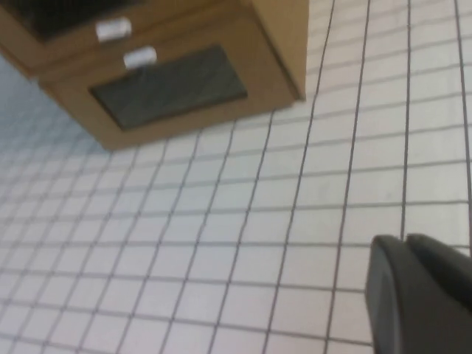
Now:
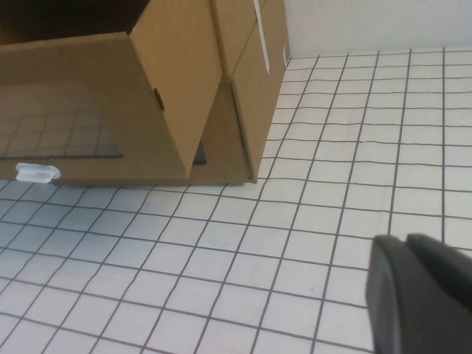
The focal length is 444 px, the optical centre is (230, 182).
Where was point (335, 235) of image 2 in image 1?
[404, 135]
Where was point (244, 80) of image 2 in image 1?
out of view
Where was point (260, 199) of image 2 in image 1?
[314, 116]
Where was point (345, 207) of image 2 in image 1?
[410, 101]
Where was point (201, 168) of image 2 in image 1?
[244, 101]
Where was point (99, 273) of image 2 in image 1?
[171, 224]
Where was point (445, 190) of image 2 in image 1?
out of view
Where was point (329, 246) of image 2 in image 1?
[399, 147]
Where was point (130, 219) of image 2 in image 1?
[186, 167]
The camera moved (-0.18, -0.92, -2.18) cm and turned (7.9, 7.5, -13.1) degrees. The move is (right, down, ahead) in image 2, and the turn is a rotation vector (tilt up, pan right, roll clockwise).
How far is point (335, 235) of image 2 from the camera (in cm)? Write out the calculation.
In image 1: (404, 135)
Lens distortion: small
Without the rotation = (404, 135) rotated by (-7.9, -7.5, 13.1) degrees = (339, 229)
Parallax in y = 229 - 235 = -6 px, too small to triangulate
Depth ≈ 45.2 cm
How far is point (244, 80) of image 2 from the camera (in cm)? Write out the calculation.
In image 1: out of view, so can't triangulate
Depth ≈ 49.1 cm
